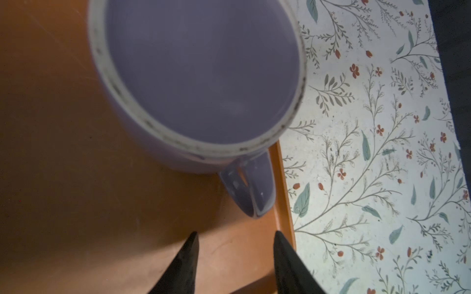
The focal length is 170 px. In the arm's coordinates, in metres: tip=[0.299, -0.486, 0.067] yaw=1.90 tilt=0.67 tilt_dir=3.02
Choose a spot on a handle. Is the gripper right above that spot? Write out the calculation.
Handle: pixel (254, 195)
Where the gripper would land: (216, 220)
Gap right in the picture ≈ 0.004 m
Gap up in the picture ≈ 0.026 m
Picture right, in the arm's axes = (cos(yaw), sin(yaw)) = (cos(1.90), sin(1.90)) = (-0.323, 0.946)
Picture up, in the arm's axes = (-sin(yaw), cos(yaw)) = (-0.946, -0.323)
Move = gap right × picture right + gap up × picture up = 0.004 × (-0.323, 0.946) + 0.026 × (-0.946, -0.323) = (-0.026, -0.005) m
Target = tip + move = (0.299, -0.486) + (-0.026, -0.005) = (0.273, -0.491) m
Length of the move = √((-0.026)² + (-0.005)²) = 0.026 m
Lined up (within 0.02 m)? 0.026 ≥ 0.02, so no
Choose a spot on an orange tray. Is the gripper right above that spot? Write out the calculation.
Orange tray: pixel (100, 214)
Where the gripper would land: (216, 220)
Gap right in the picture ≈ -0.080 m
Gap up in the picture ≈ 0.010 m
Picture right, in the arm's axes = (cos(yaw), sin(yaw)) = (cos(1.90), sin(1.90)) = (-0.323, 0.946)
Picture up, in the arm's axes = (-sin(yaw), cos(yaw)) = (-0.946, -0.323)
Move = gap right × picture right + gap up × picture up = -0.080 × (-0.323, 0.946) + 0.010 × (-0.946, -0.323) = (0.016, -0.079) m
Target = tip + move = (0.299, -0.486) + (0.016, -0.079) = (0.315, -0.565) m
Length of the move = √(0.016² + (-0.079)²) = 0.081 m
Lined up (within 0.02 m)? 0.081 ≥ 0.02, so no
